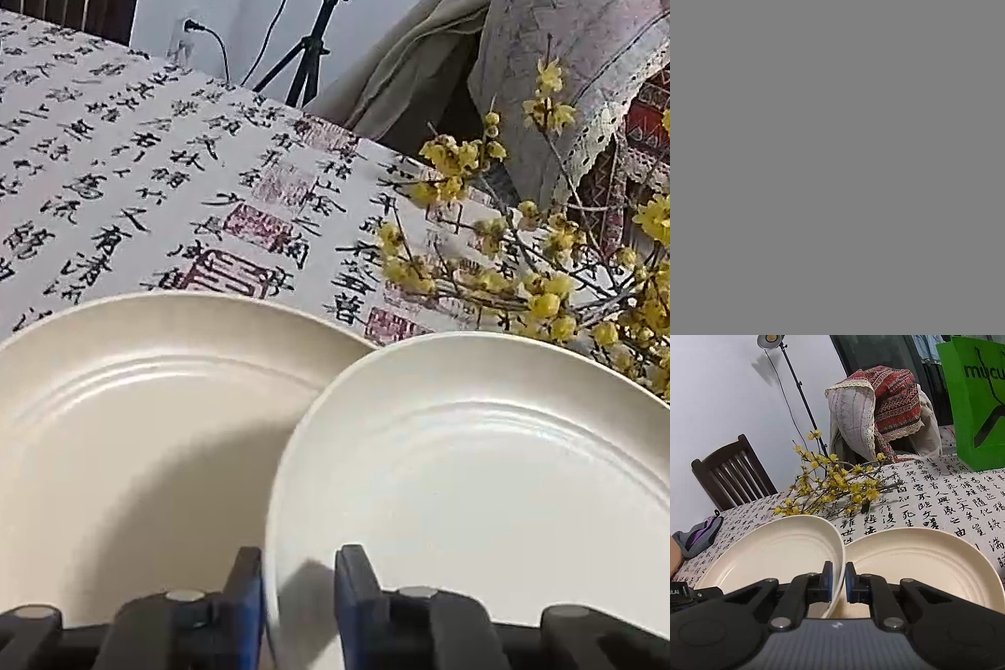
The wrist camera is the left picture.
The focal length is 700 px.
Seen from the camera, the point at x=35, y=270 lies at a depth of twenty-eight centimetres.
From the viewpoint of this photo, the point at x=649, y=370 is thirty-six centimetres away.
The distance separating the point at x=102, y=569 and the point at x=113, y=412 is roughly six centimetres.
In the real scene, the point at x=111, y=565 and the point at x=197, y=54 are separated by one hundred forty-eight centimetres, point to point.
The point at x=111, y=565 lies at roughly twenty centimetres from the camera.
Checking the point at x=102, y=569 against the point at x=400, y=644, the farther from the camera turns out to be the point at x=102, y=569.
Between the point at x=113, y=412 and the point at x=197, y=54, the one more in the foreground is the point at x=113, y=412.
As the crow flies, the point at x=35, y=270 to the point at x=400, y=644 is twenty-four centimetres.
